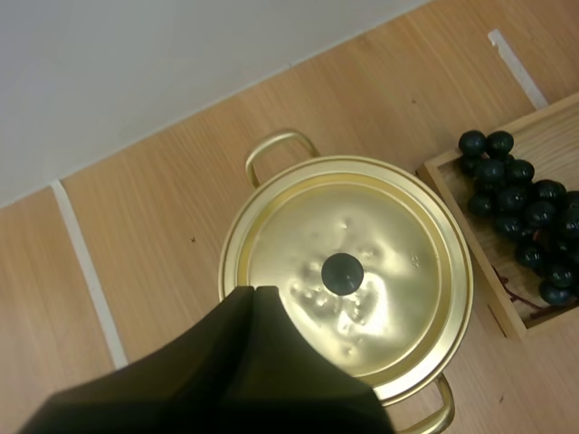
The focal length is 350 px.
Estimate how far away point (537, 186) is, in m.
0.267
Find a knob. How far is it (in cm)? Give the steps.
Location: (342, 272)
Endpoints: (321, 274), (364, 274)
Apparent size = 364 - 321 = 43 px
Physical size ≈ 2.6 cm
Depth = focal length * physical size / apparent size = 350 * 2.6 / 43 = 21.2 cm
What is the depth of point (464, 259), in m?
0.235
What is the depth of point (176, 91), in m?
0.309
